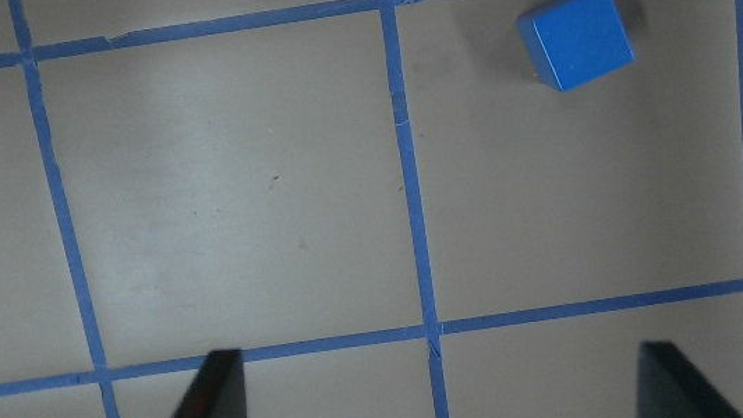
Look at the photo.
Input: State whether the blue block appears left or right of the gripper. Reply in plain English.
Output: Compared with the jaws, the blue block is off to the right.
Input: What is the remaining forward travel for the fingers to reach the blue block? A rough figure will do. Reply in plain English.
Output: The gripper's remaining advance to be level with the blue block is 0.24 meters.
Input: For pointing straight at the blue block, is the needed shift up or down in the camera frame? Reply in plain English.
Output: In this camera frame, the fingers aim at the blue block once they move up.
